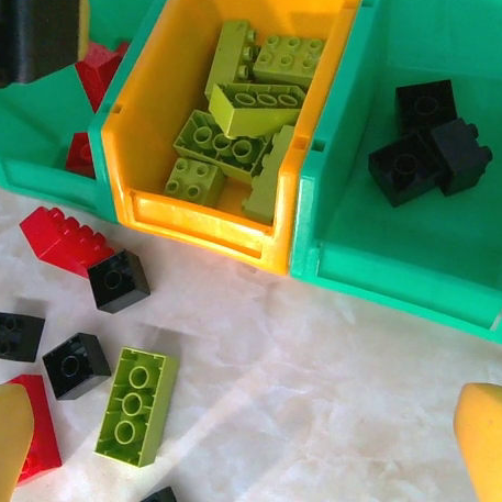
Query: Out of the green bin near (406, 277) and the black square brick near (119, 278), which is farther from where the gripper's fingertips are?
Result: The black square brick
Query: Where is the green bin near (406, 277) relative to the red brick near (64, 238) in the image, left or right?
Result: Right
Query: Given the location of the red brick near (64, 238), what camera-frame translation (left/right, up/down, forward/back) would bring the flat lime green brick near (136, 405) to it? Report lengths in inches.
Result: Left 1.7 inches, up 4.1 inches and back 0.1 inches
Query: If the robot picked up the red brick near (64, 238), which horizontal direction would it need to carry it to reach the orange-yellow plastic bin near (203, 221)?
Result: Right
